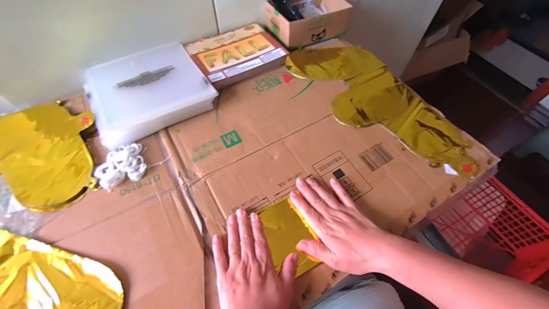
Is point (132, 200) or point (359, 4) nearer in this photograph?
point (132, 200)

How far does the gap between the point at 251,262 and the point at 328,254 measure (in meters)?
0.108

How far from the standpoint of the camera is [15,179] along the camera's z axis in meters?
0.407

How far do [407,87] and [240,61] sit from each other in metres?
0.380

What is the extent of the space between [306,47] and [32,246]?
65.4cm

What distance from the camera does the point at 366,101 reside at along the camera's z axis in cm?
50.9

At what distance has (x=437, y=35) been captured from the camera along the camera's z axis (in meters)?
1.443

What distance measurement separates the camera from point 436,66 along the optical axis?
1.784 metres

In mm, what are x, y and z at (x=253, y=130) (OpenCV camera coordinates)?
(-41, -46, 477)

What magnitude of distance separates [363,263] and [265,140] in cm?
25.8

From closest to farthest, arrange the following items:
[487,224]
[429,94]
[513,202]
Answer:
[513,202], [487,224], [429,94]

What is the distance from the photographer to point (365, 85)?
535 mm

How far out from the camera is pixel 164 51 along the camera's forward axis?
571mm

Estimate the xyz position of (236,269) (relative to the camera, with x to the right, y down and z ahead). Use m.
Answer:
(-0.050, 0.154, 0.327)

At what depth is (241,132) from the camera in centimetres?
47.5

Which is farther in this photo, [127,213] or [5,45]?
[5,45]

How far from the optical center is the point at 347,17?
2.030 feet

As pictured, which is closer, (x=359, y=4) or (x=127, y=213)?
(x=127, y=213)

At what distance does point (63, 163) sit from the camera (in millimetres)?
423

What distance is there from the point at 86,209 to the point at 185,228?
0.164 meters

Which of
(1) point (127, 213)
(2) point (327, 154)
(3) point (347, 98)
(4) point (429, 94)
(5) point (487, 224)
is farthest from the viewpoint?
(4) point (429, 94)

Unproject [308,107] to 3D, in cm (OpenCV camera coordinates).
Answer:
(7.2, -9.8, 51.2)

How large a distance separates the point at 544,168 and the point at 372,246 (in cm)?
182.0
